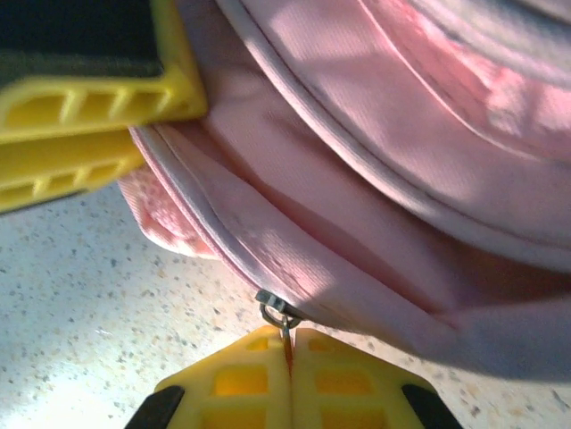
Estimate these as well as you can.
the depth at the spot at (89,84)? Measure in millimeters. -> It's roughly 62 mm from the lens.
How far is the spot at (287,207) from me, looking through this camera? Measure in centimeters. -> Approximately 9.8 cm.
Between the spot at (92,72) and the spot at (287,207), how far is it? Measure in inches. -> approx 2.2 in
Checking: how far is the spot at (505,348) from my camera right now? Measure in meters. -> I'd estimate 0.082 m.
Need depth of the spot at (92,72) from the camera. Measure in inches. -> It's roughly 2.4 in from the lens.
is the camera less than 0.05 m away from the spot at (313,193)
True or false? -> false
